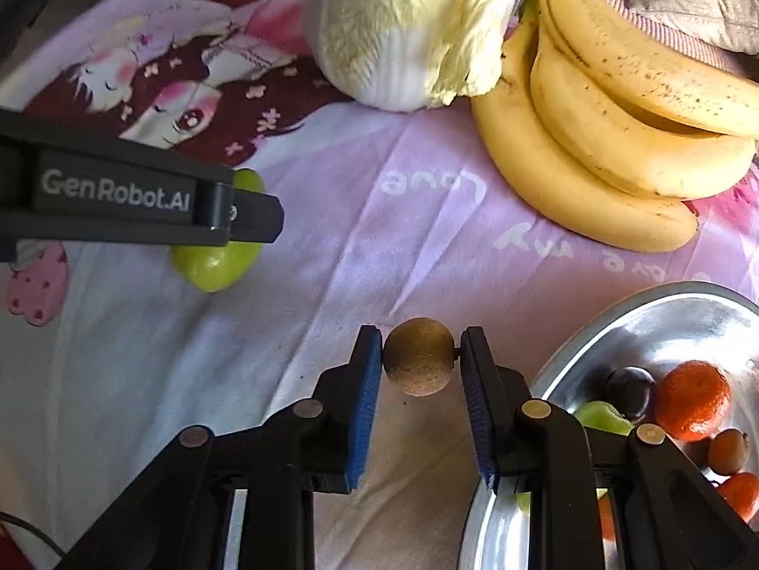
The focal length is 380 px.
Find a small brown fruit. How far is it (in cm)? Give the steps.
Pixel: (418, 355)
Edges: (418, 317), (418, 396)
Size in the image = 396 - 317 = 79 px
Physical size ~ 2.5 cm
Depth = focal length * physical size / size in the image = 380 * 2.5 / 79 = 12.0 cm
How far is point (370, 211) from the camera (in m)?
0.187
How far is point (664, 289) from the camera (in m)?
0.148
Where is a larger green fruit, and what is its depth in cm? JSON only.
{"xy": [211, 267], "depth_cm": 12.9}
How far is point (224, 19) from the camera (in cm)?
26.4
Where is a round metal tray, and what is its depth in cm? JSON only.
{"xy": [663, 326], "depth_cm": 15.2}
